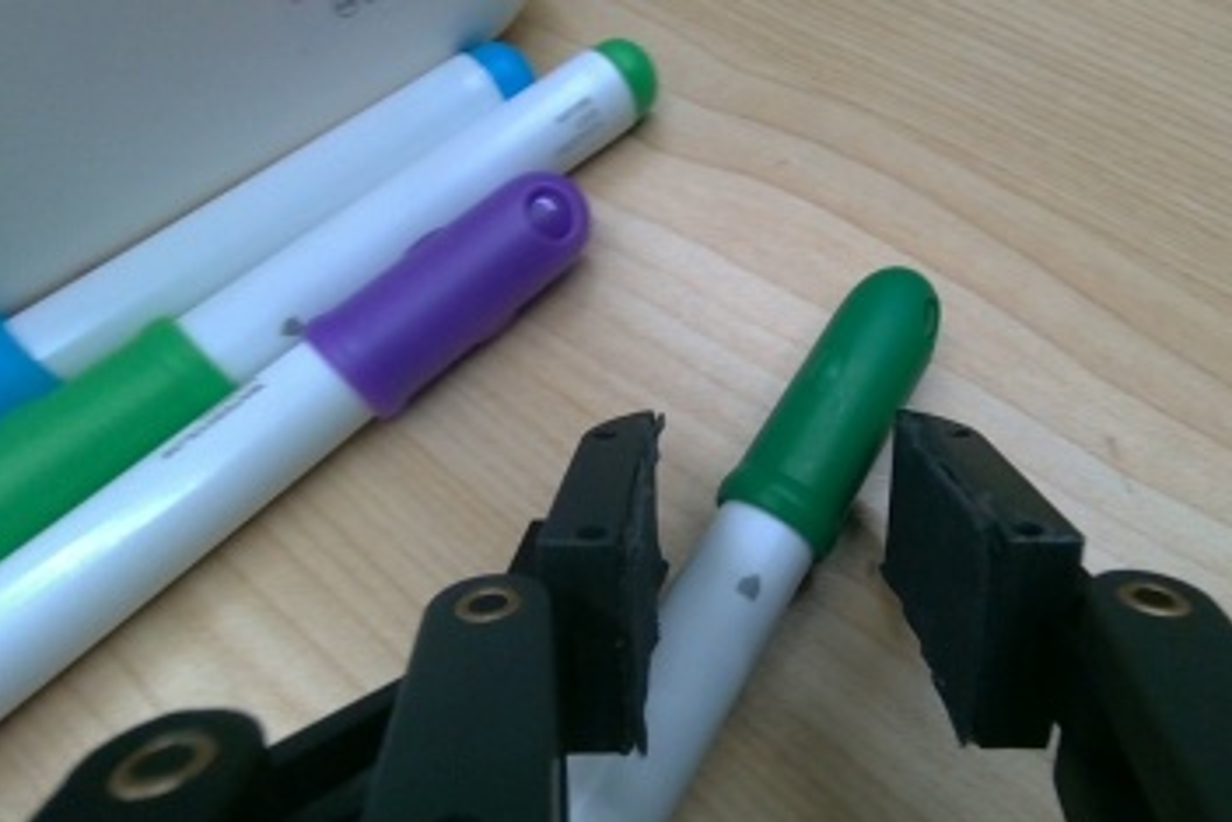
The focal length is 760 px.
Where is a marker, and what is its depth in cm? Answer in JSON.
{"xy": [57, 596], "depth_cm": 9.3}
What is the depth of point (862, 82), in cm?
15.2
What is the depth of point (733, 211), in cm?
13.8
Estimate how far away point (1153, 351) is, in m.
0.13
